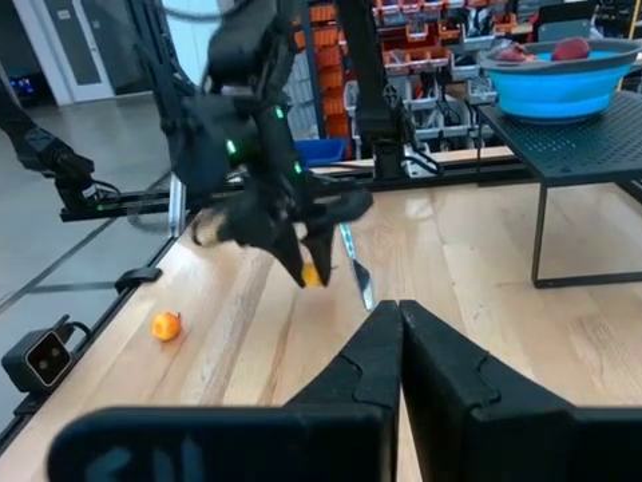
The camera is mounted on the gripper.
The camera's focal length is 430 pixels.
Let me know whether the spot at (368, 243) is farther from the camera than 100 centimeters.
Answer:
Nope.
